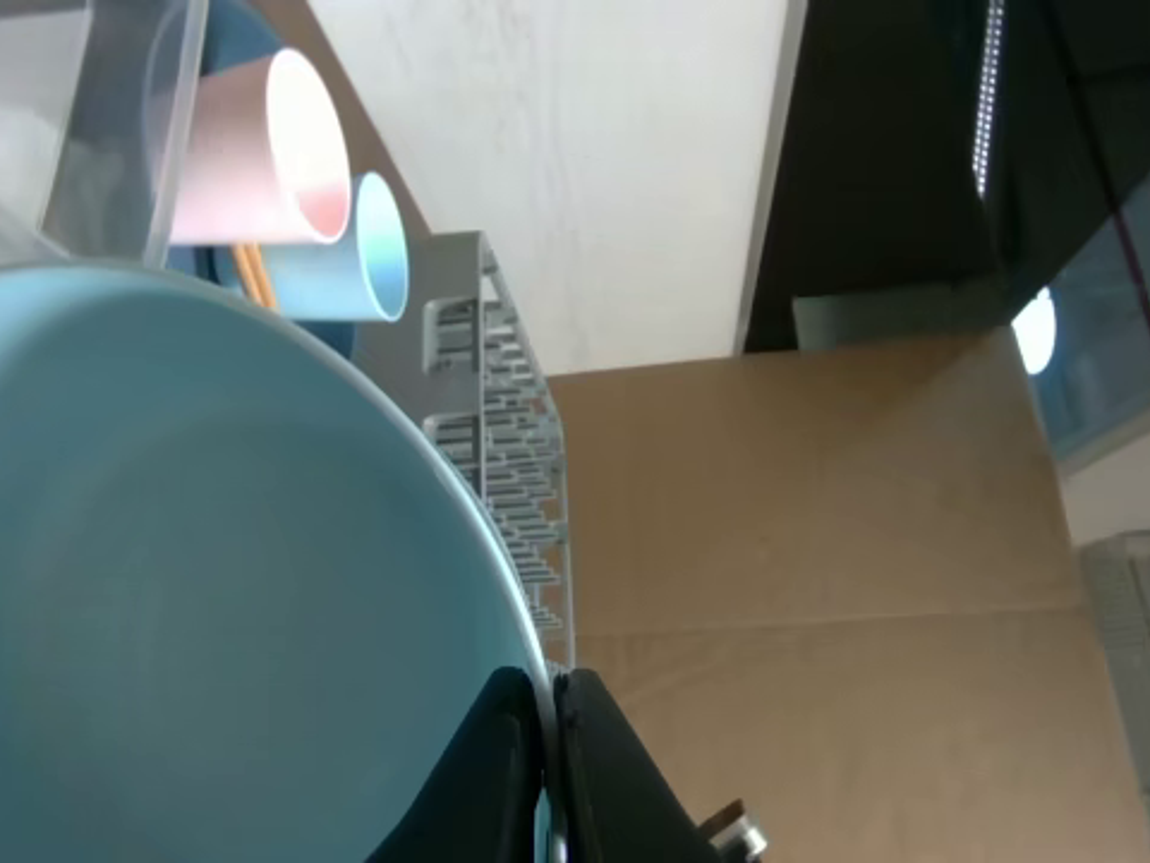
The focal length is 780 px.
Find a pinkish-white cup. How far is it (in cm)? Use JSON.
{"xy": [267, 188], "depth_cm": 29.7}
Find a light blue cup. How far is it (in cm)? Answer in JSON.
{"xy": [341, 284], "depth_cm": 38.0}
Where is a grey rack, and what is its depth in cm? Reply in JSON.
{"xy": [451, 363], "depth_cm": 58.3}
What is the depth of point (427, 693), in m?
0.12
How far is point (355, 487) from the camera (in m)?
0.12
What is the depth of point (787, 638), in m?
1.07
